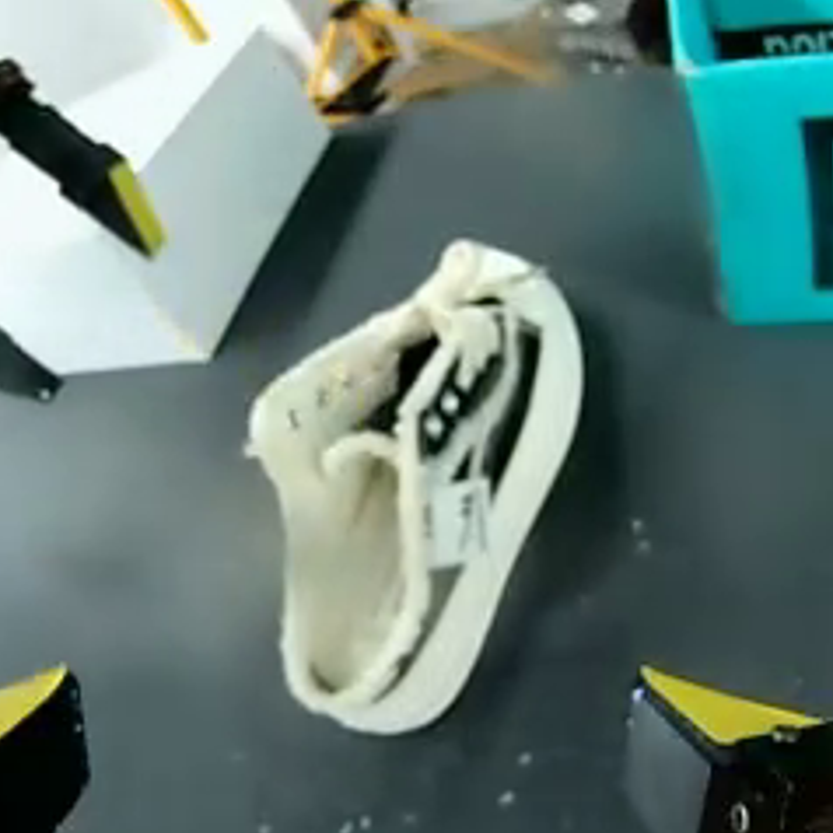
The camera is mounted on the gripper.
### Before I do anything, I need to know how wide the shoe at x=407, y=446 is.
Something like 14 cm.

